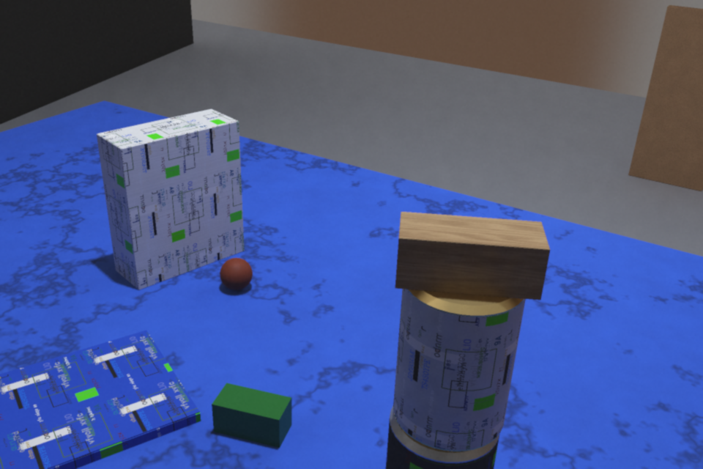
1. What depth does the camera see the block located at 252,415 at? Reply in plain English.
The estimated depth of the block located at 252,415 from the camera is 0.634 m.
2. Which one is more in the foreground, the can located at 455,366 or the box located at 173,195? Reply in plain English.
Between the can located at 455,366 and the box located at 173,195, the one closer to the camera is the can.
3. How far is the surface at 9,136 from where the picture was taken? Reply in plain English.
The surface at 9,136 is at a depth of 1.317 m.
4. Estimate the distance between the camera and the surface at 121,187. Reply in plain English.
Measured from the camera, the surface at 121,187 is 0.813 m away.
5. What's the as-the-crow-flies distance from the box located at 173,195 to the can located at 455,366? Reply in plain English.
As the crow flies, the box located at 173,195 to the can located at 455,366 is 0.532 m.
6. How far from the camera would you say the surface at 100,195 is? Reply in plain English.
The camera's distance to the surface at 100,195 comes out to 1.105 m.
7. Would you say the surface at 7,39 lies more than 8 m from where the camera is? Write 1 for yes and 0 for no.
0
